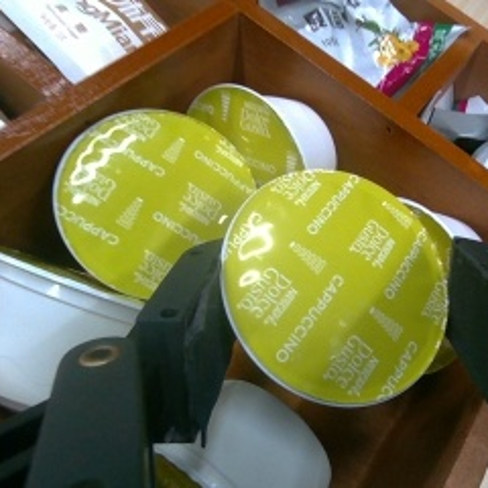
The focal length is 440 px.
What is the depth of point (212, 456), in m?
0.076
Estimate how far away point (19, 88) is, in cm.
11.5
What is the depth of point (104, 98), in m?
0.113
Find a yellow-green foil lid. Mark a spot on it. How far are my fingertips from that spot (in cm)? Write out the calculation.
Where the fingertips would meet: at (336, 273), depth ≈ 11.4 cm
Yellow-green foil lid: at (153, 184), depth ≈ 11.7 cm
Ahead = object depth - fingertip depth = 11.7 - 11.4 = 0.3 cm
Right of the fingertips ≈ -4.8 cm
Down from the fingertips ≈ -2.3 cm
Straight-line distance = √(ahead² + right² + down²) = √(0.3² + (-4.8)² + (-2.3)²) = 5.3 cm
